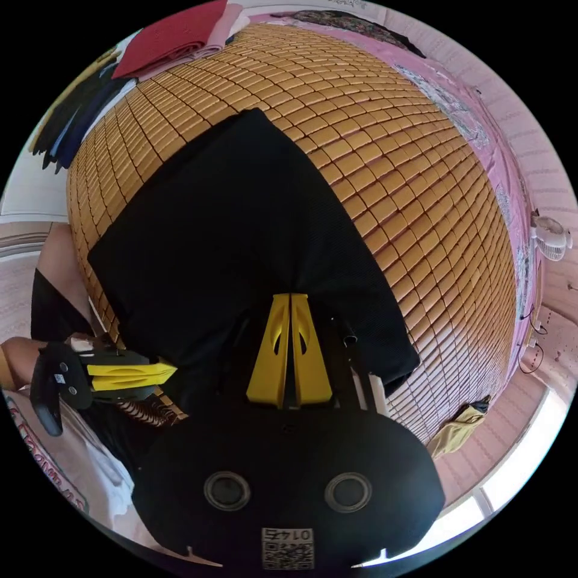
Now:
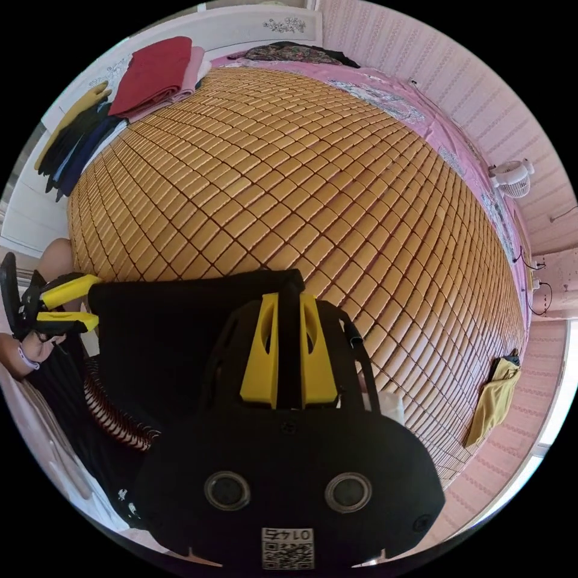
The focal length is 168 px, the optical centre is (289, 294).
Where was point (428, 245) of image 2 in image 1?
[450, 312]
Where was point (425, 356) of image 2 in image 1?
[405, 402]
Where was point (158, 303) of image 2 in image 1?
[181, 342]
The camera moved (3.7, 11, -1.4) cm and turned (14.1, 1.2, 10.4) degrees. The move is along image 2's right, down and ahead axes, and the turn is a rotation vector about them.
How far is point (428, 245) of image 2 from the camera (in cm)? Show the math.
Match in image 1: (450, 312)
Lens distortion: too large to triangulate
Depth ≈ 21.0 cm
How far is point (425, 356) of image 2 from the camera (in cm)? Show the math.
Match in image 1: (405, 402)
Lens distortion: too large to triangulate
Depth ≈ 19.1 cm
